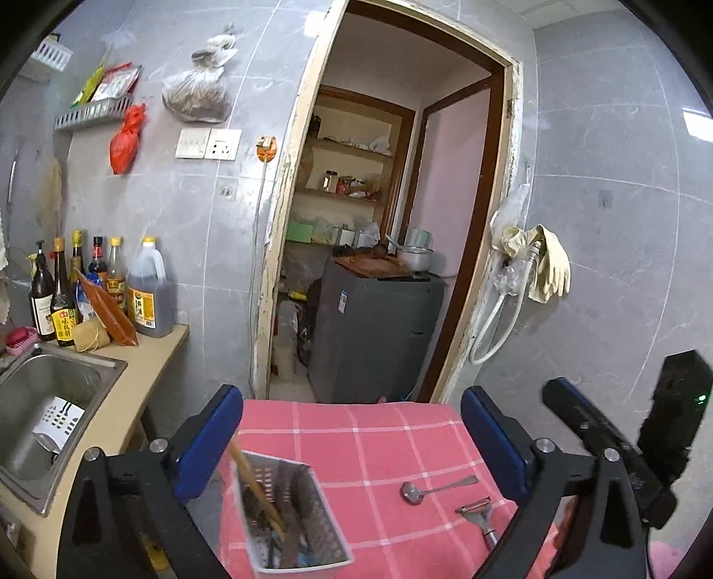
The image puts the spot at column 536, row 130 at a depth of 0.704 m.
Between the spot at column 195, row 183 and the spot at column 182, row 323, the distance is 0.388 m.
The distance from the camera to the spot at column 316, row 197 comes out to 1.933 m.
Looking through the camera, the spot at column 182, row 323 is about 0.676 m away.
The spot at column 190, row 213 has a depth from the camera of 0.587 m.
